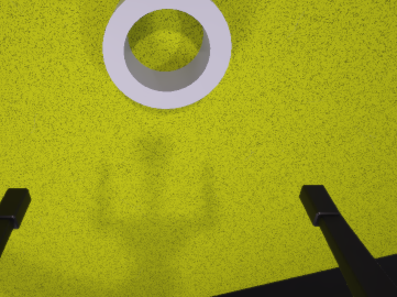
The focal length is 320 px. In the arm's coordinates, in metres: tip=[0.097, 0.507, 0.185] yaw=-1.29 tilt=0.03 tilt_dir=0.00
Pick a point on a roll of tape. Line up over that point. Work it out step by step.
Roll of tape: at (180, 79)
Where the gripper would land: (158, 29)
Offset right in the image ~ 0.021 m
Offset up in the image ~ -0.042 m
Image right, in the arm's axes = (cos(yaw), sin(yaw)) = (cos(-1.29), sin(-1.29)) = (0.277, -0.961)
Image up, in the arm's axes = (-sin(yaw), cos(yaw)) = (0.961, 0.277)
Move = offset right * image right + offset up * image up = 0.021 * (0.277, -0.961) + (-0.042) * (0.961, 0.277) = (-0.035, -0.032) m
Target = tip + move = (0.097, 0.507) + (-0.035, -0.032) = (0.062, 0.475) m
Distance to move = sqrt((-0.035)**2 + (-0.032)**2) = 0.047 m
Lined up already (within 0.02 m)? 0.047 >= 0.02, so no
